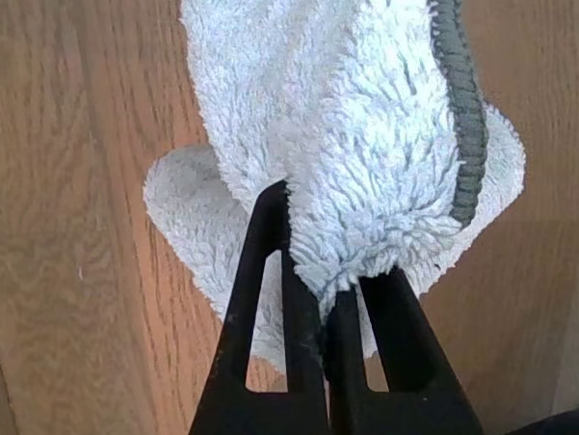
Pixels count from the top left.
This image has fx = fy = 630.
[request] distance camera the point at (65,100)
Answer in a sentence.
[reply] Seen from the camera, the point at (65,100) lies at a depth of 0.448m.
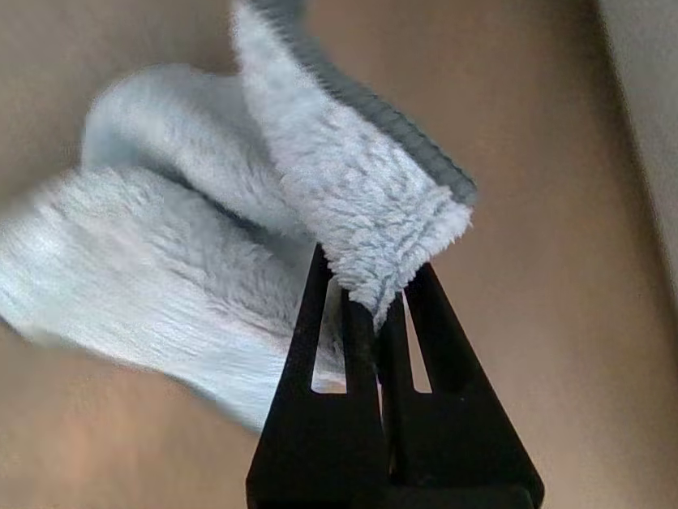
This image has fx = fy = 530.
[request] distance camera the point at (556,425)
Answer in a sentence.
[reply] Seen from the camera, the point at (556,425) lies at a depth of 0.337m.
